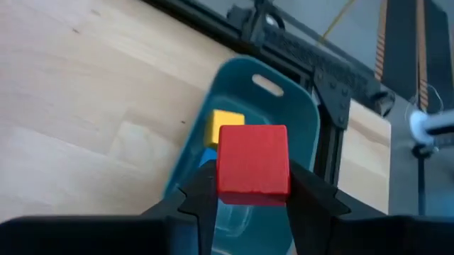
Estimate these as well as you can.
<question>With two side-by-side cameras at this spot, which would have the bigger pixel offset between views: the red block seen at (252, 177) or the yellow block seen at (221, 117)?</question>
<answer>The red block</answer>
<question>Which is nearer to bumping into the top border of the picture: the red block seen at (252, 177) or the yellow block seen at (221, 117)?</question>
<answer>The yellow block</answer>
